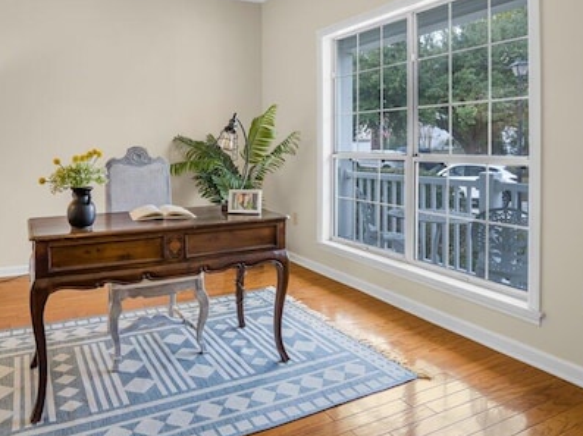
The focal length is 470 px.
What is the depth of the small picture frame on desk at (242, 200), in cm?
258.2
